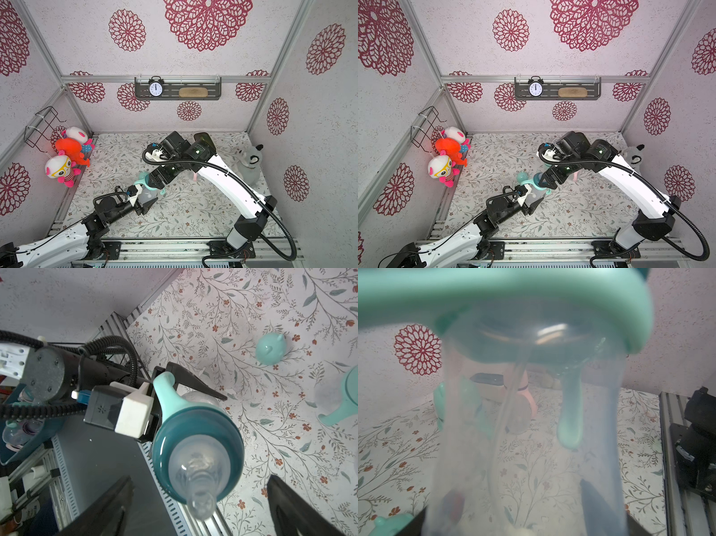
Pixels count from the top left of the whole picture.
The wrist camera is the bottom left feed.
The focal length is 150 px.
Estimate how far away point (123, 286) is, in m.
0.529
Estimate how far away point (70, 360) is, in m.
0.165
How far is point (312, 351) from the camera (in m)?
0.348
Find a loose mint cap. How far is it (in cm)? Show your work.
Pixel: (271, 348)
Edge pixels: (256, 347), (286, 350)
Size in the image = sqrt((286 - 256)^2 + (350 - 347)^2) = 30 px
Real size ≈ 6.6 cm
Depth = focal length * real size / size in the image = 150 * 6.6 / 30 = 33.0 cm
